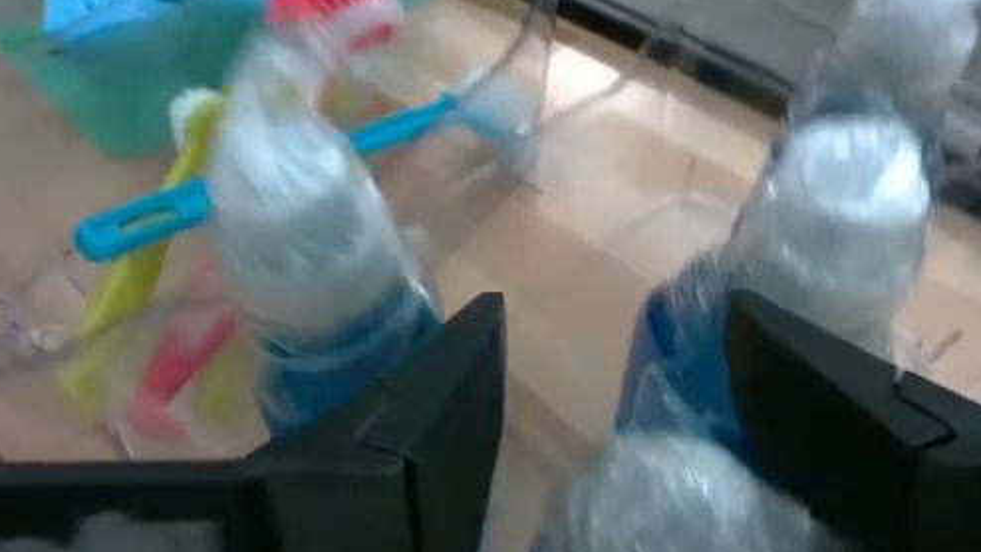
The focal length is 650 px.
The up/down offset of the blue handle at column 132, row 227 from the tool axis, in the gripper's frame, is 1 in down.
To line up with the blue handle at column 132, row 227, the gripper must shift left.
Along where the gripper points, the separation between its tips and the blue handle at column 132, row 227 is 4 in.
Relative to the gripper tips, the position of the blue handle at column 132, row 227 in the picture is higher.
